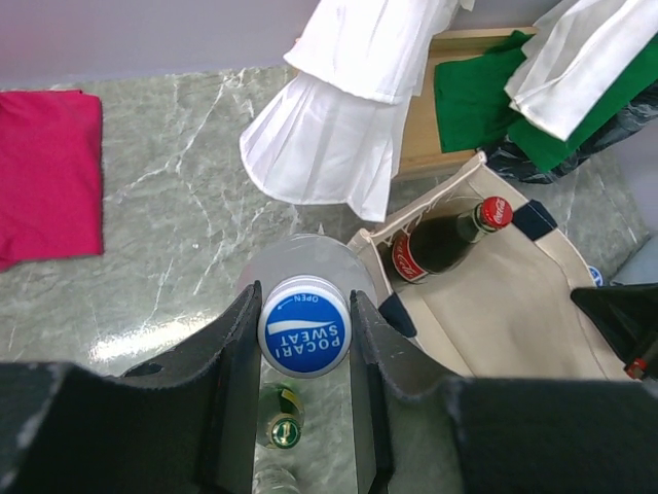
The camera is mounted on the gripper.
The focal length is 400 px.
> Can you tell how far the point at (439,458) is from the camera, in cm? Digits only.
3.0
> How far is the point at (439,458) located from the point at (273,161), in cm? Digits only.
27.9
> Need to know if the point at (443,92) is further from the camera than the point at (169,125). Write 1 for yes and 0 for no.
1
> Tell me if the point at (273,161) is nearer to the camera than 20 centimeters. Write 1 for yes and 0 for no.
0
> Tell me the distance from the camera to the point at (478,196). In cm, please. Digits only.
38.3
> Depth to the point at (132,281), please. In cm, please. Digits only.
52.1
